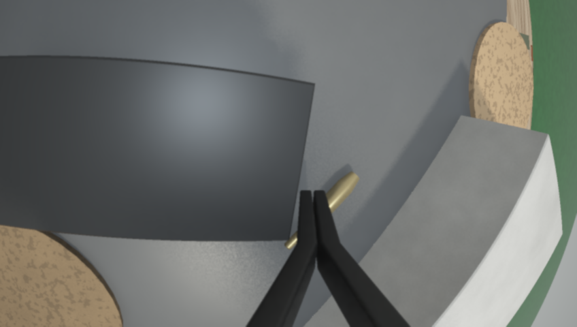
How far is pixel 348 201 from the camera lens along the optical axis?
0.461ft

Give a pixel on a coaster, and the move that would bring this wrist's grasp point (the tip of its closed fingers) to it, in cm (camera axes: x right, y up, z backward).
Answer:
[51,284], offset (-11.5, -3.7, 2.3)

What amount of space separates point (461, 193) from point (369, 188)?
0.05m

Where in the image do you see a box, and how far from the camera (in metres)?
(150, 148), 0.074 metres

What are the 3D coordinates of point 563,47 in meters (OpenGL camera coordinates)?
(2.325, 0.983, -1.602)

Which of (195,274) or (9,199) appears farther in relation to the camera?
(195,274)

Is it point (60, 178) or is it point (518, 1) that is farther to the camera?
point (518, 1)

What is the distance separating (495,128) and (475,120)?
1.5 centimetres

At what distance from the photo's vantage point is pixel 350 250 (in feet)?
0.49

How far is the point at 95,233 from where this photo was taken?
73 millimetres

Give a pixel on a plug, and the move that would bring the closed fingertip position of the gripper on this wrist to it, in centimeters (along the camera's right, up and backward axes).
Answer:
(333, 198), offset (1.0, 0.1, -1.0)

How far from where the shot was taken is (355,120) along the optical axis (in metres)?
0.13

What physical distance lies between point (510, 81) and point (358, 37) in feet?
0.44

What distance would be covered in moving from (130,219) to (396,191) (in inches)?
4.99

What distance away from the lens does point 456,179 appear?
135 mm

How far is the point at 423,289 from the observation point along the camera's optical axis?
4.53 inches

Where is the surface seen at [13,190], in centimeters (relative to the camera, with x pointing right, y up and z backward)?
(-8.1, -0.8, -6.1)

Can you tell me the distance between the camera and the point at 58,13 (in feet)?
0.25

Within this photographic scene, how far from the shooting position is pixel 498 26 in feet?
0.48

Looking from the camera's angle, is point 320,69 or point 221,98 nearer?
point 221,98
